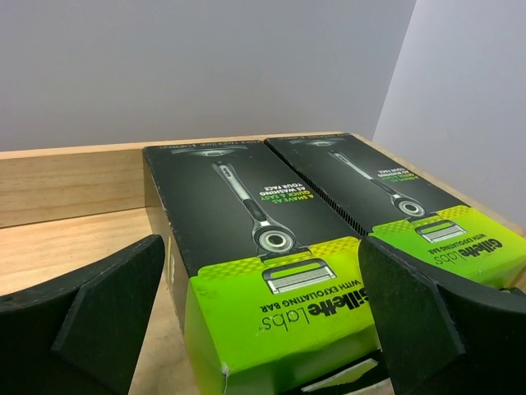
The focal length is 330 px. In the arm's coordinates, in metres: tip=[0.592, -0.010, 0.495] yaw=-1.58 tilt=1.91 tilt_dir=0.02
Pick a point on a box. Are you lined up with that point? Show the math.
Box: at (386, 202)
Where the gripper would land, going straight down: (252, 257)
Offset right in the image ~ 0.088 m
Offset up in the image ~ 0.064 m
Image right, in the arm's axes = (cos(yaw), sin(yaw)) = (cos(-1.58), sin(-1.58)) = (-0.009, -1.000)
Image up, in the arm's axes = (-sin(yaw), cos(yaw)) = (1.000, -0.009)
Move = offset right * image right + offset up * image up = 0.088 * (-0.009, -1.000) + 0.064 * (1.000, -0.009) = (0.063, -0.089) m
Goal = tip + move = (0.592, -0.010) + (0.063, -0.089) = (0.655, -0.099) m
Distance to move = sqrt(0.063**2 + (-0.089)**2) = 0.109 m
Lined up (within 0.02 m)? 0.109 >= 0.02, so no
